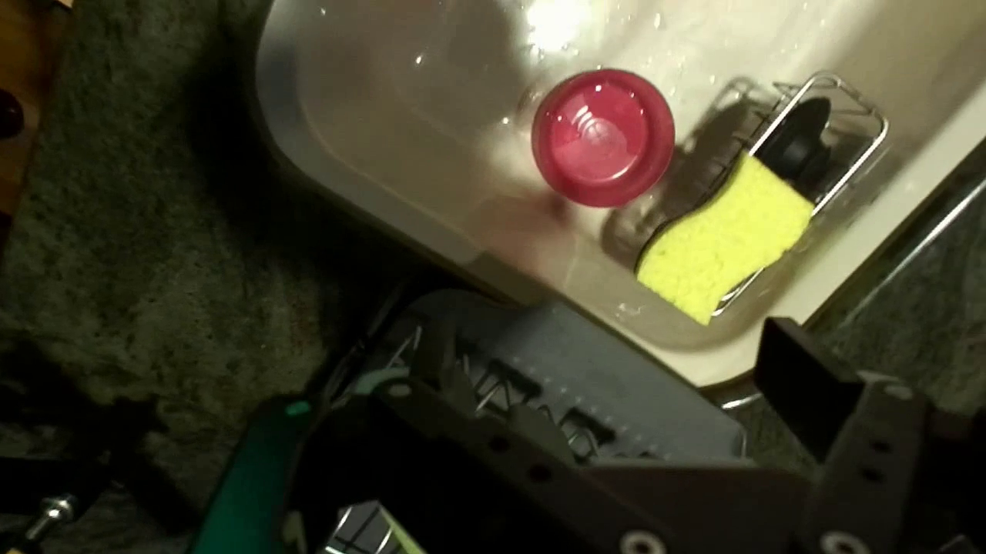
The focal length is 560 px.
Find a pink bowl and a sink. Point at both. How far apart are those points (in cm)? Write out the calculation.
Pink bowl: at (605, 138), depth ≈ 53.9 cm
Sink: at (362, 131), depth ≈ 42.2 cm
Offset in the image plane ≈ 20.5 cm
Depth offset = 53.9 - 42.2 = 11.7 cm
Distance = √(offset in the image plane² + depth offset²) = √(20.5² + 11.7²) = 23.6 cm
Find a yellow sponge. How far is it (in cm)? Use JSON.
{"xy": [724, 238], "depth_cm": 40.8}
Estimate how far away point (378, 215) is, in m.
0.378
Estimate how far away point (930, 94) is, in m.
0.389
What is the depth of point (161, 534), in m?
0.473
